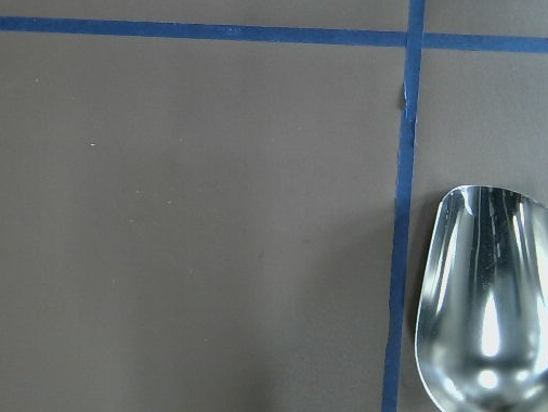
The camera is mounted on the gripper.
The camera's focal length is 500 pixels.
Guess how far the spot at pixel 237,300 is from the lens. 34.4 cm.
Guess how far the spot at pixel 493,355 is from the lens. 32.0 cm.
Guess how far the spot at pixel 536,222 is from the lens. 32.3 cm.
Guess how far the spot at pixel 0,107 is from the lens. 34.1 cm.
